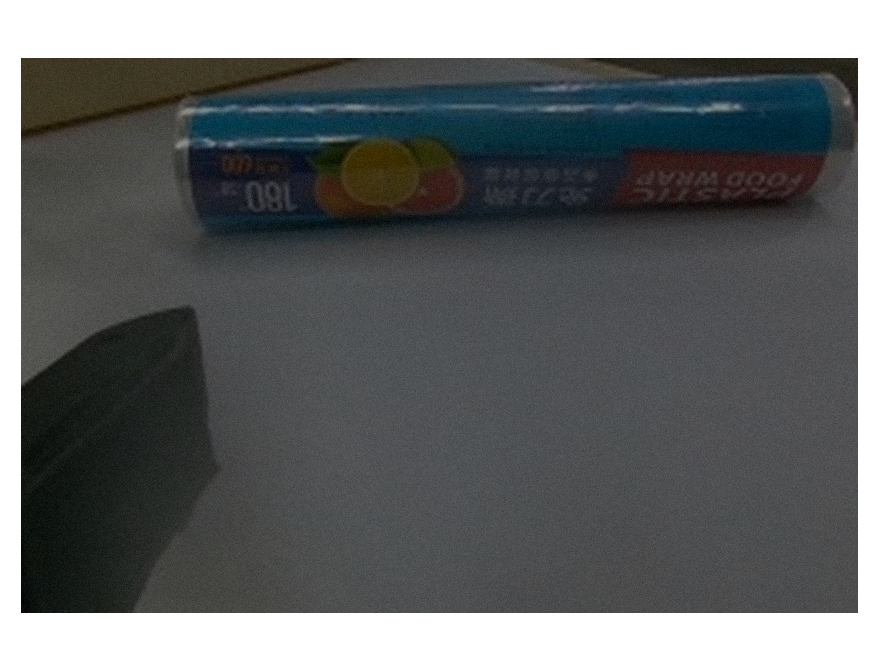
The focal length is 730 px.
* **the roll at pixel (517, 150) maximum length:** 30 centimeters
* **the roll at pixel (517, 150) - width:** 6 centimeters
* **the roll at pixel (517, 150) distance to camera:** 32 centimeters
